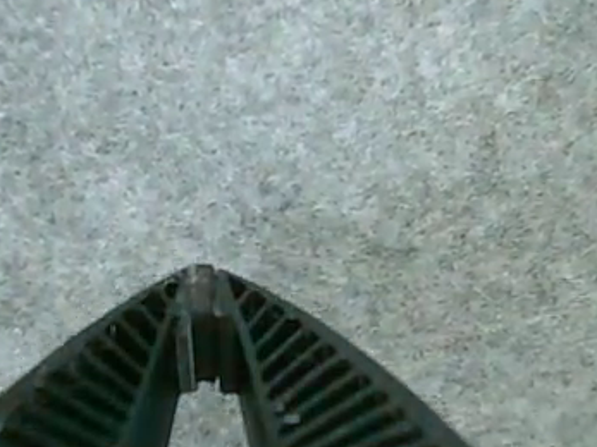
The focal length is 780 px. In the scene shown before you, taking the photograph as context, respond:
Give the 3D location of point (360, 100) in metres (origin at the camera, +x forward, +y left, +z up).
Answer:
(0.149, -0.012, 0.023)

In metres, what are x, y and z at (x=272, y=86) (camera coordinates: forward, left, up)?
(0.146, 0.005, 0.026)

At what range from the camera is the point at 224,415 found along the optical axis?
162mm

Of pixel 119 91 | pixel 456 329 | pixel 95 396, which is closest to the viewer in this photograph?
pixel 95 396

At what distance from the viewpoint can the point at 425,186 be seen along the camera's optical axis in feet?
0.511

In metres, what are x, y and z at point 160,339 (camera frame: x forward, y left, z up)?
(0.112, 0.019, -0.016)

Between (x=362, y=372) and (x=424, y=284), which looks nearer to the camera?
(x=362, y=372)

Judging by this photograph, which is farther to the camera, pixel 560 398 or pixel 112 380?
pixel 560 398

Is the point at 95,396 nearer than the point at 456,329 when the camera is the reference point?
Yes

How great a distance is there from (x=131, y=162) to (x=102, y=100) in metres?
0.013

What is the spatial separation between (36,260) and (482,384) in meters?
0.094

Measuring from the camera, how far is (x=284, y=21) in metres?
0.143

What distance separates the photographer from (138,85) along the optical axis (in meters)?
0.142

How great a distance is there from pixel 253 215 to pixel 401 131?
0.033m

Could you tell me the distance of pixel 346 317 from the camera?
161 millimetres

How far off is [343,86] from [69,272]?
0.207ft

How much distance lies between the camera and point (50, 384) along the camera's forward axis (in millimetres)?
99

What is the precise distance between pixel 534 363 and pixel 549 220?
3.1 centimetres

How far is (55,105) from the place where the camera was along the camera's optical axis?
0.461ft

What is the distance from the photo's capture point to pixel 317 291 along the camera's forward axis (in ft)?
0.519

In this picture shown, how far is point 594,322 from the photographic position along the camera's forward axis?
169 millimetres

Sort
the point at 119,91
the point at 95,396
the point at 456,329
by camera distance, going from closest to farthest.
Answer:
the point at 95,396 < the point at 119,91 < the point at 456,329
